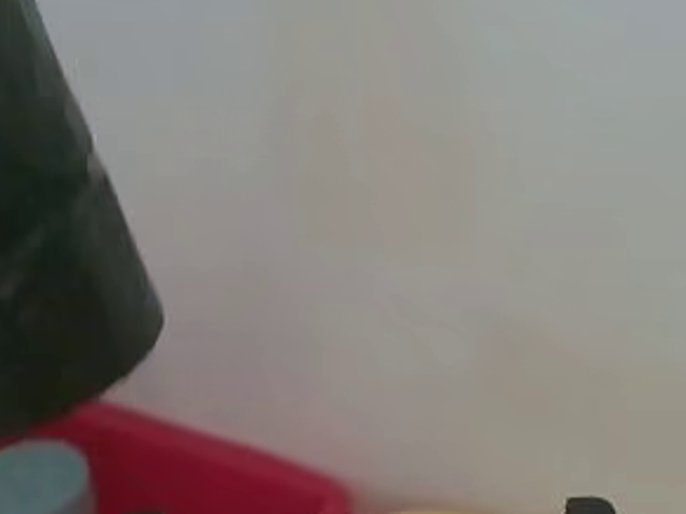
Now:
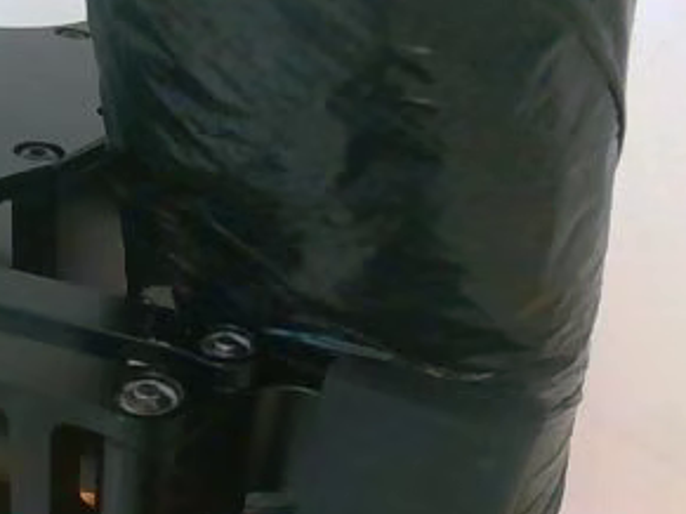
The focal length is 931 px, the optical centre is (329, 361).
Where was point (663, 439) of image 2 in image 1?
[420, 294]
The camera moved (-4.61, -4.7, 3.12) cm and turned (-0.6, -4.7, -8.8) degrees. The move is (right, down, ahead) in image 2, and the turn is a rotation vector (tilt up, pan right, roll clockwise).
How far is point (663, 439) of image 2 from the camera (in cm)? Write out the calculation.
In image 1: (420, 294)
Lens distortion: small
Corrected for the turn = (420, 294) rotated by (0.6, 4.7, 8.8) degrees = (508, 304)
Parallax in x = 508 − 663 = -155 px
Pixels from centre = 508 − 329 = 179 px
Depth = (focal length × move right − pixels from centre × move ahead) / parallax = (931 × (-4.61) − 179 × 3.12) / (-155) = (-4291.91 − 558.48) / (-155) = -4850.39 / (-155) = 31.3 cm
